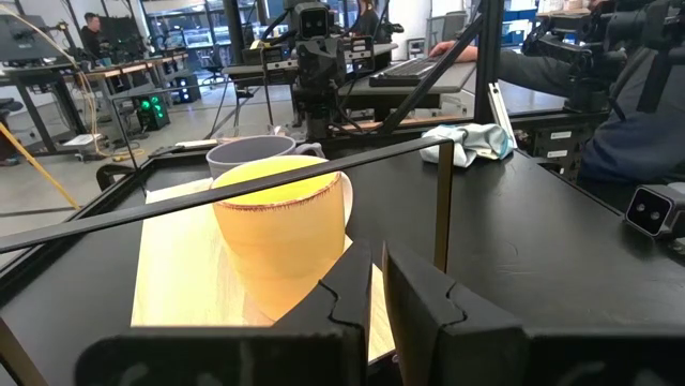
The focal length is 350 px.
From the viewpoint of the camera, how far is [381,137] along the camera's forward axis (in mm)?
759

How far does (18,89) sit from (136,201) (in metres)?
4.22

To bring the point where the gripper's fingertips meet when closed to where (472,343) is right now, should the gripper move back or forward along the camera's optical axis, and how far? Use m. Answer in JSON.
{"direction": "back", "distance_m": 0.062}

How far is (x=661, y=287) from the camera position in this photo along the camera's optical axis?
31.1 cm

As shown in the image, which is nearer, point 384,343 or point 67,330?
point 384,343

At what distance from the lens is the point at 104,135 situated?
3.87 m

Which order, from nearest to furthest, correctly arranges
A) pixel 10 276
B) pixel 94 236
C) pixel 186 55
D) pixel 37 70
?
pixel 10 276 → pixel 94 236 → pixel 37 70 → pixel 186 55

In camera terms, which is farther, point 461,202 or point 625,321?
point 461,202

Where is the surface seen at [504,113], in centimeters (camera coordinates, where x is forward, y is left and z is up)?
(69.1, -32.0, 16.6)

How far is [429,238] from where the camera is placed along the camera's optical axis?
41.6cm

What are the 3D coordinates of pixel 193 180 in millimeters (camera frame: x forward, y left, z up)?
(651, 287, 29)

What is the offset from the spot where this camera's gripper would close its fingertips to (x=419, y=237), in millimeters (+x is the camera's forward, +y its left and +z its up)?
(308, -79, -31)

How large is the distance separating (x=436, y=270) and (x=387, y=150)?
94 mm

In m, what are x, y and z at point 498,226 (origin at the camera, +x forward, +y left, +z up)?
(0.423, -0.188, -0.037)

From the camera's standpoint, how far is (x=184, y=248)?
14.14 inches

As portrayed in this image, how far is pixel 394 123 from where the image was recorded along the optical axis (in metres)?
0.77

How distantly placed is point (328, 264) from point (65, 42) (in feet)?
16.14

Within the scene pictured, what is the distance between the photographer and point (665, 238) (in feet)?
1.20

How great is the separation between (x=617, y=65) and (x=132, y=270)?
940mm

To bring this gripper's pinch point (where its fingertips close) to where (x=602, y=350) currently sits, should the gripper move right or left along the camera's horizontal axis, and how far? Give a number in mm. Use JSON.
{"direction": "right", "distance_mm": 16}

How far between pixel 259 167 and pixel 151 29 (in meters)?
5.32

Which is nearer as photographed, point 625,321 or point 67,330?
point 625,321

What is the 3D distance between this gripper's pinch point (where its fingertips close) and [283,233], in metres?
0.11

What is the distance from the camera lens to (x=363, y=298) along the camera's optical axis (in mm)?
67

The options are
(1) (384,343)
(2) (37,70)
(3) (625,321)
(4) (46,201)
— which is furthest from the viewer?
(2) (37,70)

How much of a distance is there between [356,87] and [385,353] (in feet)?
2.97

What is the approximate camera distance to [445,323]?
0.192 ft
